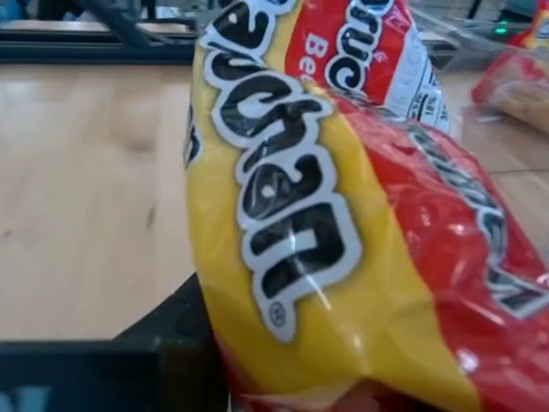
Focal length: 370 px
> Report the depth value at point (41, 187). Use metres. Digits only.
0.254
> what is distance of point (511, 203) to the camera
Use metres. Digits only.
0.312
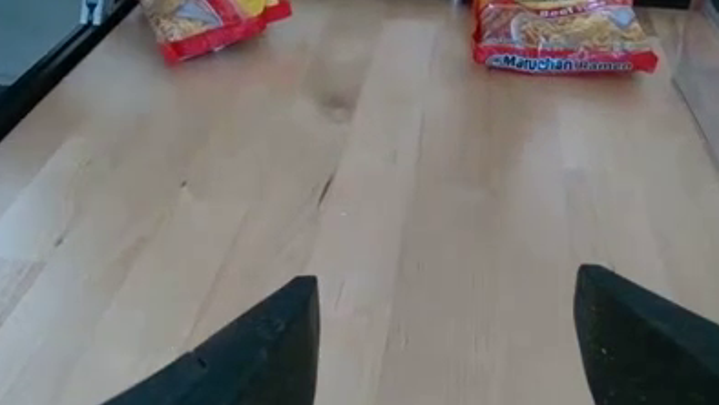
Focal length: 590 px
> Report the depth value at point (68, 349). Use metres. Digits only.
0.281
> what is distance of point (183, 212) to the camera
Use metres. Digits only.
0.349
